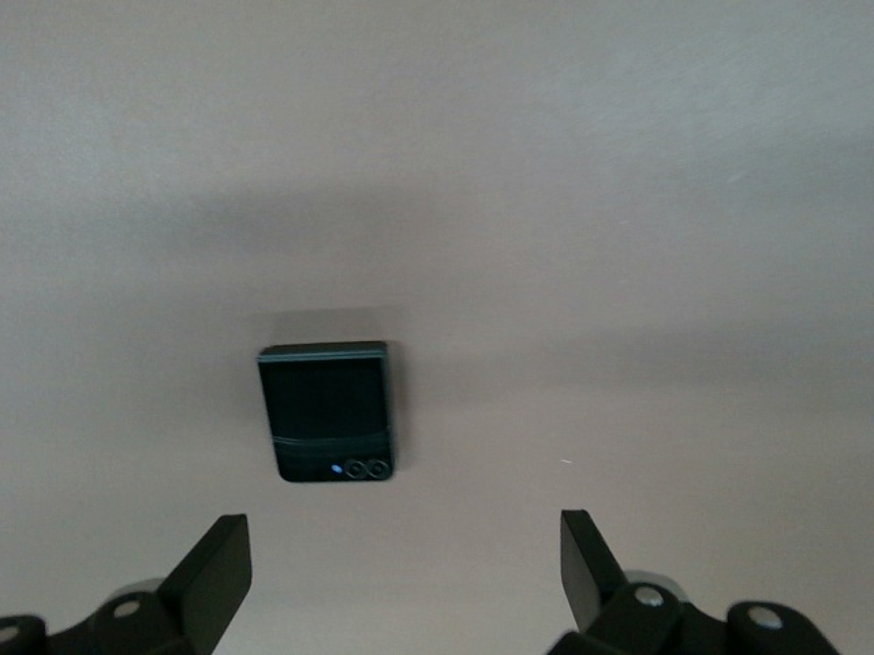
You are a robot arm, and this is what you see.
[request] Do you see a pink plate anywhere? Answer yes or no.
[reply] no
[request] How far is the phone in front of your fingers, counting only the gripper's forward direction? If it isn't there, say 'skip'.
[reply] 0.135m
